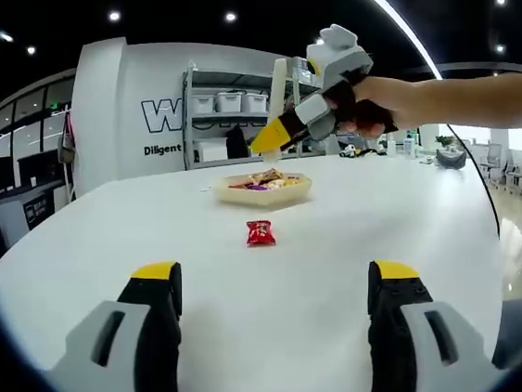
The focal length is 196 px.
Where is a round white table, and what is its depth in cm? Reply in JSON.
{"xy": [363, 225], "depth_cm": 24.0}
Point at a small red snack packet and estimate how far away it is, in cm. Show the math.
Position in the image: (261, 232)
Endpoints: (249, 232), (272, 232)
Size in the image = 272 − 249 = 23 px
Real size ≈ 2.7 cm
Distance from the camera = focal length × real size / size in the image = 196 × 2.7 / 23 = 23.0 cm
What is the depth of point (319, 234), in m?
0.229
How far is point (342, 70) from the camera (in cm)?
18.9
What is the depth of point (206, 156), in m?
2.180
